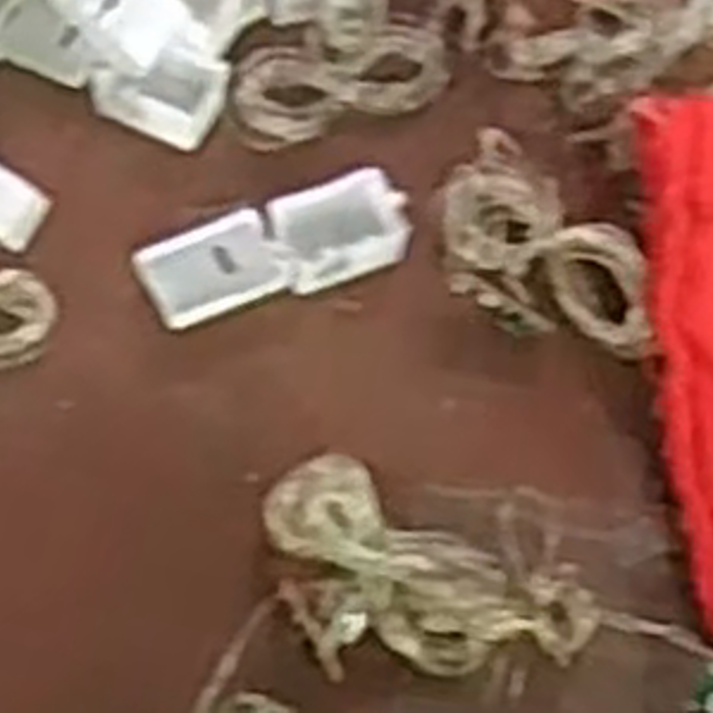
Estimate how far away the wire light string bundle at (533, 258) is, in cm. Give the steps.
Edge pixels: (444, 183), (651, 351)
True size ≈ 5.6 cm
Size in pixels = √((651 − 444)² + (351 − 183)²) = 267 px
Focal length ≈ 1840 px
Depth = focal length × true size ÷ size in pixels = 1840 × 5.6 ÷ 267 = 38.6 cm
